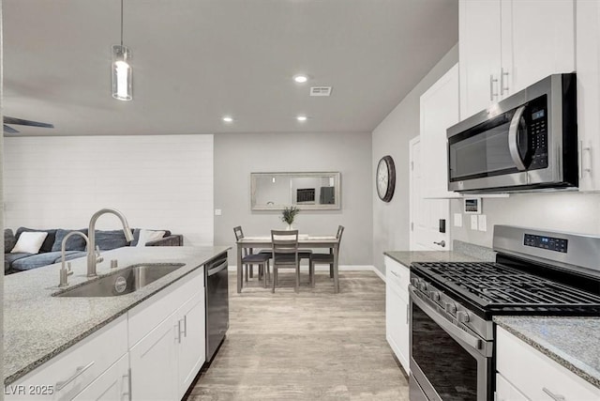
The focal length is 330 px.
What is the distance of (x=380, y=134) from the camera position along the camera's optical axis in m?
5.56

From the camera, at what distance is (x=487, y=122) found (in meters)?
1.62

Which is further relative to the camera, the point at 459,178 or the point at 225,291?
the point at 225,291

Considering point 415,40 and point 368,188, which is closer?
point 415,40

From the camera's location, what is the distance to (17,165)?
629cm

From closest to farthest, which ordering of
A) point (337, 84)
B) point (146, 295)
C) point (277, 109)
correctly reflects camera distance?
1. point (146, 295)
2. point (337, 84)
3. point (277, 109)

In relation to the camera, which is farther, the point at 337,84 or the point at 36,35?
the point at 337,84

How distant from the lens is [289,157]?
6211 millimetres

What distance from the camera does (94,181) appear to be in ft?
20.8

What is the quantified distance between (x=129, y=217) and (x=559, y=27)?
6642 mm

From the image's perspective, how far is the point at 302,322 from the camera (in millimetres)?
3504

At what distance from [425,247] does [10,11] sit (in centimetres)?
394

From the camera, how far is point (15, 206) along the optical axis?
20.6ft

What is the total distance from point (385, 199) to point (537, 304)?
3.92m

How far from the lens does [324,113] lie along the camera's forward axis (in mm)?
4836

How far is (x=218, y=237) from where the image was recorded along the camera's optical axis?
6293 mm

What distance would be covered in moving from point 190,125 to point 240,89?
209 centimetres

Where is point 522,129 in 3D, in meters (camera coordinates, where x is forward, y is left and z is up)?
(1.35, -0.91, 0.29)

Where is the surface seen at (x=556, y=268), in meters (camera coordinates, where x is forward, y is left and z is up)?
(1.53, -1.18, -0.31)

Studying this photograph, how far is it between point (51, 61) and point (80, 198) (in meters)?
3.98

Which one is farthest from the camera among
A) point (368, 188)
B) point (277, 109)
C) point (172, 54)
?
point (368, 188)

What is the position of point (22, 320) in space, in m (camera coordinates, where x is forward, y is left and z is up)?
(1.17, 0.97, -0.42)

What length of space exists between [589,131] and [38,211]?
791 cm
